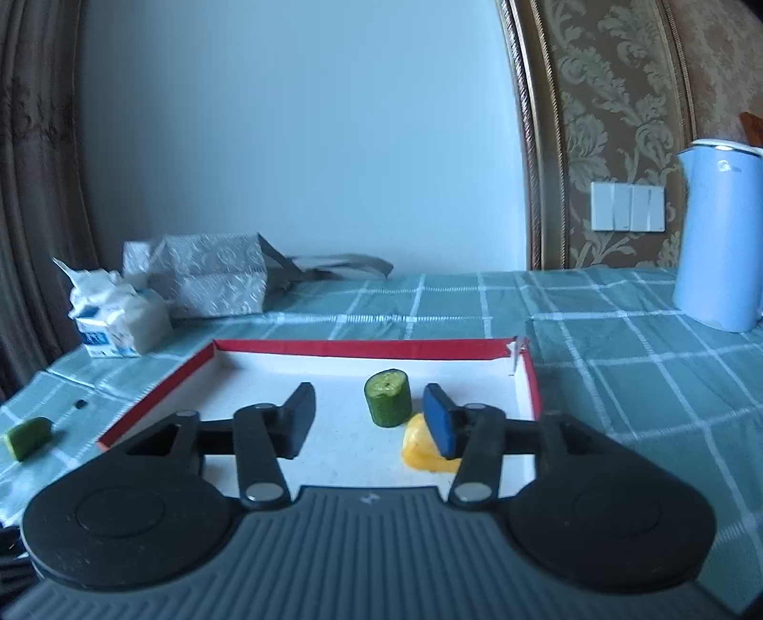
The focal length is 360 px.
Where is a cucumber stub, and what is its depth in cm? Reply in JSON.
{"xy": [389, 398], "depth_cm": 24.2}
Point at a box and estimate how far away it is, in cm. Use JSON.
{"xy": [362, 347], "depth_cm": 32.5}
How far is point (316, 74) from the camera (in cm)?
62.4
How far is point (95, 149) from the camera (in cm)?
79.6
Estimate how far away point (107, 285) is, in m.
0.406
